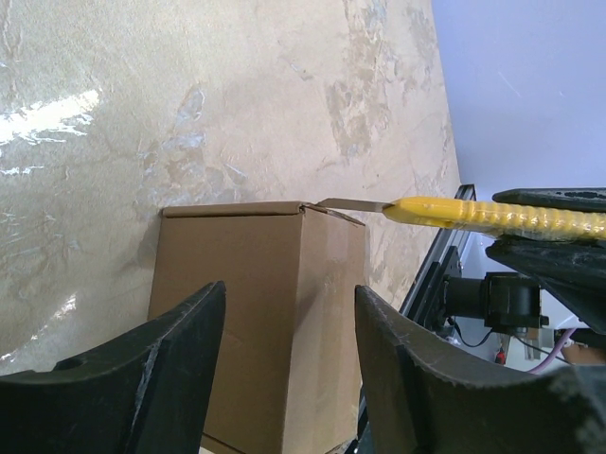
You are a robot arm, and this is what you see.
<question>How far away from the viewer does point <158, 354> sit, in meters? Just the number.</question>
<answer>0.081</answer>
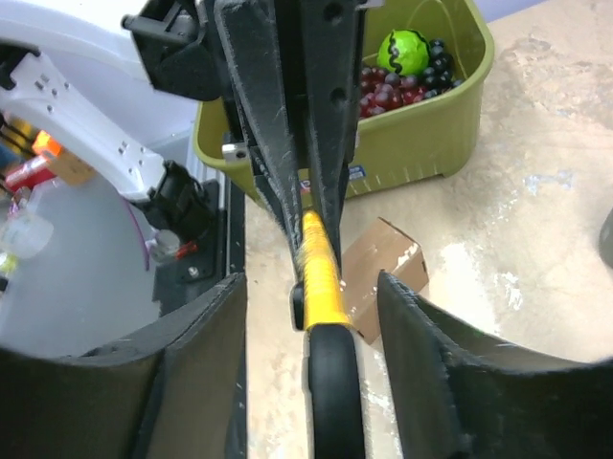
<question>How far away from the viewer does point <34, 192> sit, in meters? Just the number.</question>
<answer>0.885</answer>
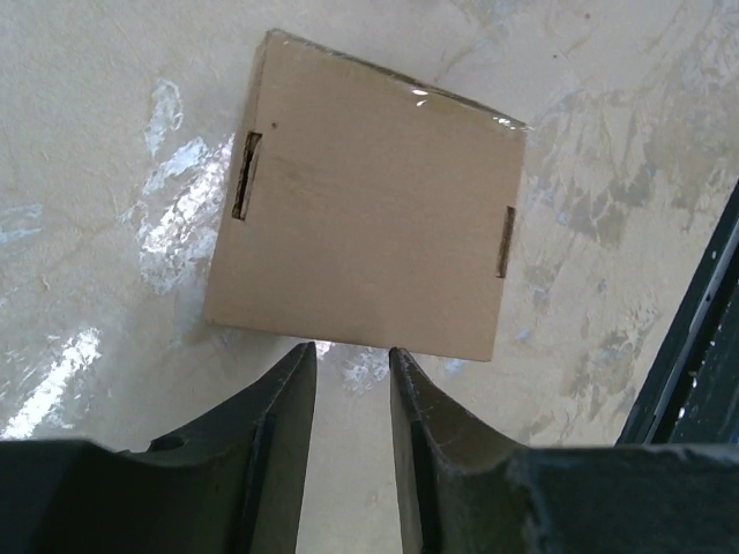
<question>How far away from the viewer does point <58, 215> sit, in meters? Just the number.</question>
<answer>0.180</answer>
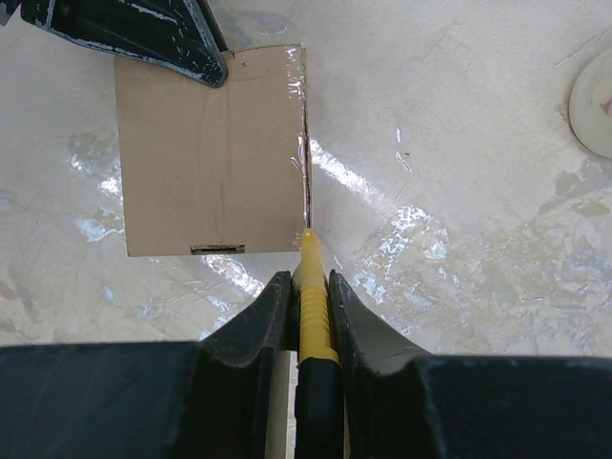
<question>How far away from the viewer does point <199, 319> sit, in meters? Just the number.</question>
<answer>0.276</answer>
